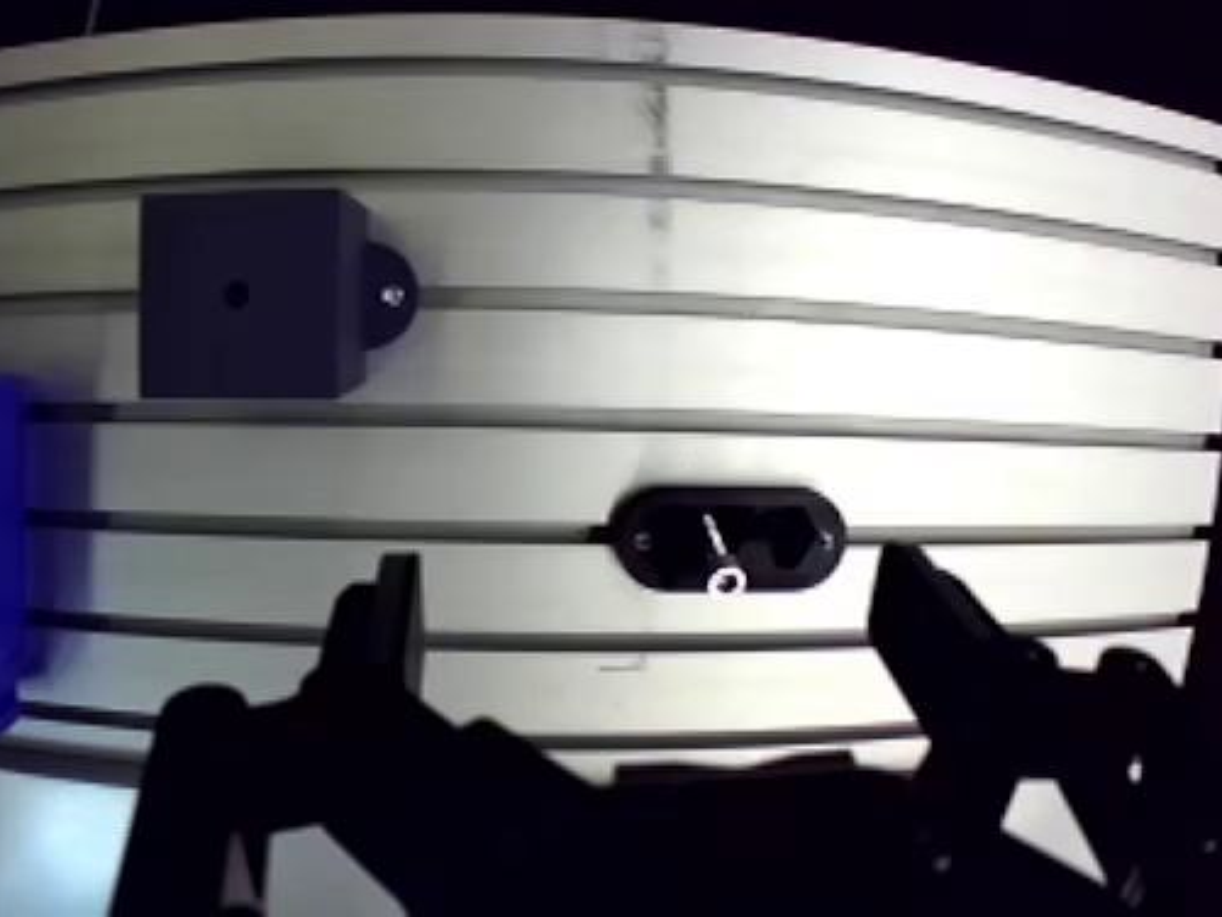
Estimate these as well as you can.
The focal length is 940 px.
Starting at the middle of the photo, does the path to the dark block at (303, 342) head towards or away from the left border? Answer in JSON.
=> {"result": "towards"}
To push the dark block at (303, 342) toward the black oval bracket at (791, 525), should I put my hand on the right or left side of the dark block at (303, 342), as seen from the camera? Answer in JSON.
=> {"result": "left"}
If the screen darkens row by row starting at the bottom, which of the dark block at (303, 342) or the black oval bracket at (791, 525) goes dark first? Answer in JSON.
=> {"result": "the black oval bracket"}
